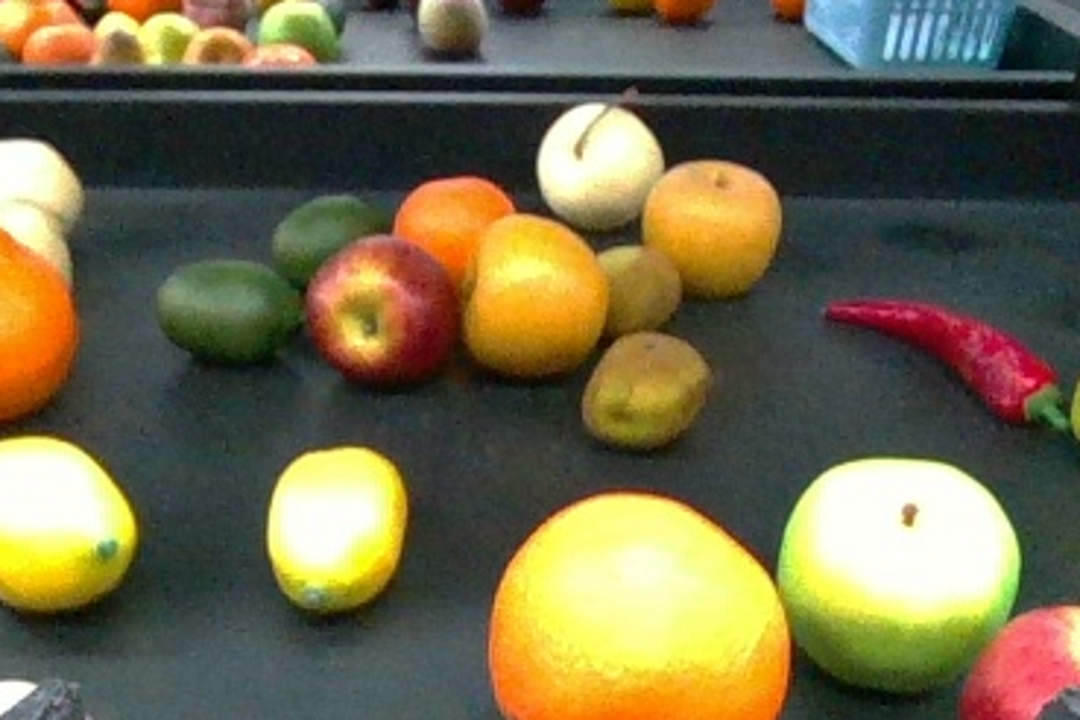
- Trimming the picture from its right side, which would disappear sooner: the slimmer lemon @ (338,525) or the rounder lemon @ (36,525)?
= the slimmer lemon
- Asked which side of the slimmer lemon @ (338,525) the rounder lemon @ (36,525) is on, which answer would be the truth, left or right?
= left
